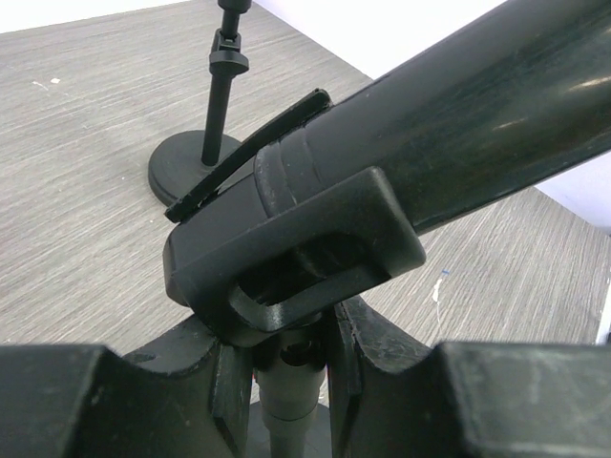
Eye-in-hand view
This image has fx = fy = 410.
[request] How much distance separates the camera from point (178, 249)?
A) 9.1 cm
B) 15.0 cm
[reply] A
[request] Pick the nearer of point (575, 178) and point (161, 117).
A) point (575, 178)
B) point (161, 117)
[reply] B
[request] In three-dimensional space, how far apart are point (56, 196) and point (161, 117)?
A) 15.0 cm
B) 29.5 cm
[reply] A
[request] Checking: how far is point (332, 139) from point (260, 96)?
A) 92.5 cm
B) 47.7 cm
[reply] B
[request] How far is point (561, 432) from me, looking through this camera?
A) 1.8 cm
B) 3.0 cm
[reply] B
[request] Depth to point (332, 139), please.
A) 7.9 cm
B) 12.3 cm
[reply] A
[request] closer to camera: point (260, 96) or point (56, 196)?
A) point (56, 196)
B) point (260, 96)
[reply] A
